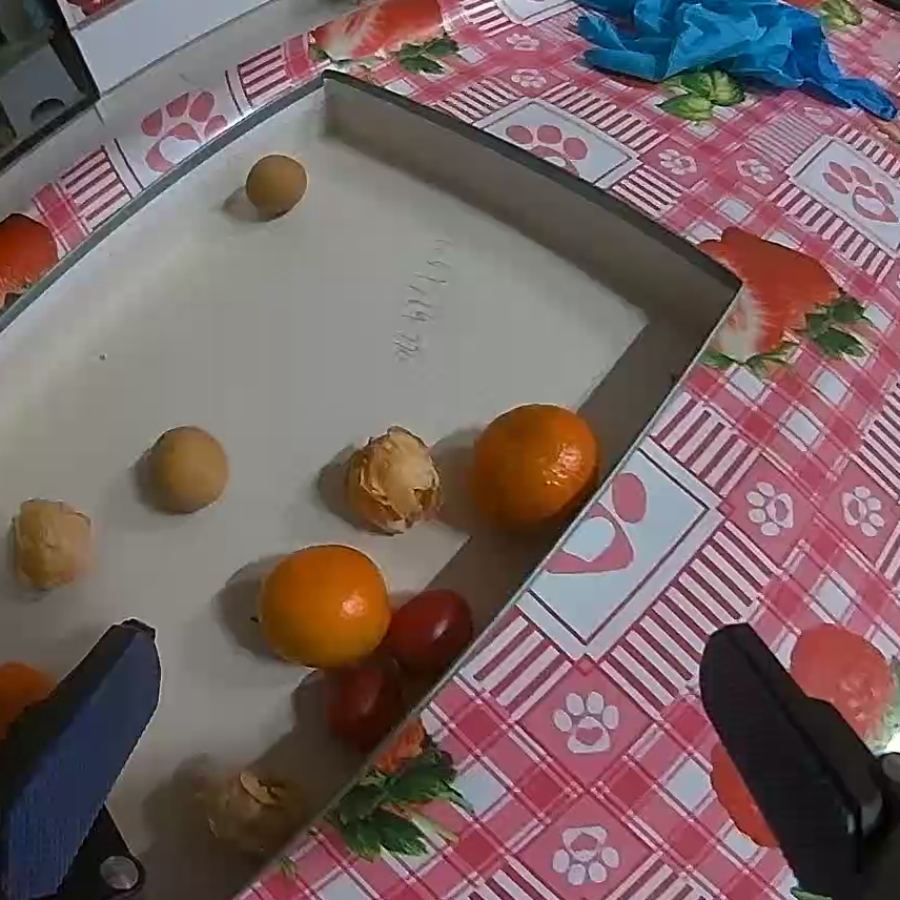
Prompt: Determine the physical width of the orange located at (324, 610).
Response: 1.4in.

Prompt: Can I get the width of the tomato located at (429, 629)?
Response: 1.0in.

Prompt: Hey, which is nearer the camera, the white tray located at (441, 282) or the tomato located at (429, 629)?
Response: The tomato.

